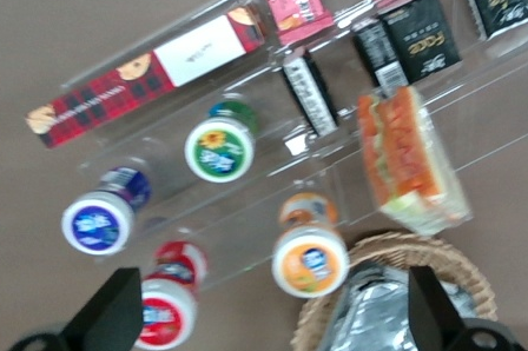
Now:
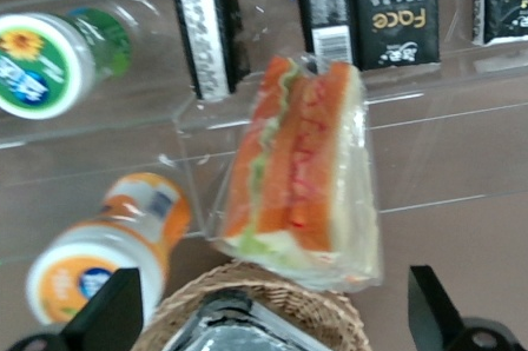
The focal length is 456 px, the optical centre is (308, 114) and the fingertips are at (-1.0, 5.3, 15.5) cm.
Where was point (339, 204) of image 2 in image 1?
[435, 169]
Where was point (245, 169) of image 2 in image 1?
[374, 167]
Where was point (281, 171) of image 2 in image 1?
[395, 162]
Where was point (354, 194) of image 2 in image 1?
[439, 162]
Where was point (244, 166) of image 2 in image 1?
[373, 166]
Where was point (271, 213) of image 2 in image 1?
[402, 184]
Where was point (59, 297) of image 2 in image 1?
[294, 272]
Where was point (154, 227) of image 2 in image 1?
[326, 220]
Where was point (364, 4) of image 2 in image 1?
[400, 42]
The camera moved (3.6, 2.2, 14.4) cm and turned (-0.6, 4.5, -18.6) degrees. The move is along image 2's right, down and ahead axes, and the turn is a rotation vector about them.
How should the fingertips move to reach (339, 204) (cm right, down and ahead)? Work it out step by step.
In image 1: (435, 169)
Lens distortion: small
Without the rotation = (435, 169) rotated by (0.6, -4.5, 18.6) degrees = (375, 195)
Shift in x = 375 - 339 = 36 px
Pixels from centre = 375 - 308 = 67 px
Depth = (focal length * move right - pixels from centre * move ahead) / shift = (456 * 3.6 - 67 * 14.4) / 36 = (1641.6 - 964.8) / 36 = 676.8 / 36 = 18.8 cm
Right of the camera = (x - centre x) * depth / focal length = (339 - 308) * 18.8 / 456 = 1.3 cm
Down from the camera = (y - centre y) * depth / focal length = (204 - 114) * 18.8 / 456 = 3.7 cm
Offset = (right, down, depth) - fingertips = (1.3, 3.7, 18.8) - (-1.0, 5.3, 15.5) = (2.3, -1.6, 3.3) cm
Between the fingers? no
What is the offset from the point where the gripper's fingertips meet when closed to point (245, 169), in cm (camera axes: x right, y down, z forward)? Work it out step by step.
In image 1: (374, 167)
Lens distortion: small
Without the rotation = (374, 167) rotated by (0.6, -4.5, 18.6) degrees = (319, 174)
Shift in x = 319 - 245 = 74 px
Pixels from centre = 319 - 308 = 11 px
Depth = (focal length * move right - pixels from centre * move ahead) / shift = (456 * 3.6 - 11 * 14.4) / 74 = (1641.6 - 158.4) / 74 = 1483.2 / 74 = 20.0 cm
Right of the camera = (x - centre x) * depth / focal length = (245 - 308) * 20.0 / 456 = -2.8 cm
Down from the camera = (y - centre y) * depth / focal length = (169 - 114) * 20.0 / 456 = 2.4 cm
Offset = (right, down, depth) - fingertips = (-2.8, 2.4, 20.0) - (-1.0, 5.3, 15.5) = (-1.8, -2.9, 4.5) cm
Between the fingers? no
